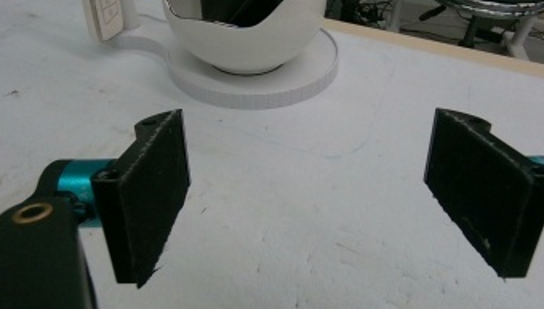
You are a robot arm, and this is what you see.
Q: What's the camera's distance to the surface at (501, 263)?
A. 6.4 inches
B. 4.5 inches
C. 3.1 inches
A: C
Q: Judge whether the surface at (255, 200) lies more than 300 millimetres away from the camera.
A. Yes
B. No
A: B
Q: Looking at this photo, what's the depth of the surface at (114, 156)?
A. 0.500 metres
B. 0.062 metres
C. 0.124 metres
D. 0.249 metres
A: D
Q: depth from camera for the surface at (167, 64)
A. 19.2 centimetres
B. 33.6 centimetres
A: B
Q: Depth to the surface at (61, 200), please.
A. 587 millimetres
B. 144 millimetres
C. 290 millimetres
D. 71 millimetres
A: D
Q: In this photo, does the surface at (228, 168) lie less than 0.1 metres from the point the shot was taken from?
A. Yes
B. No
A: B
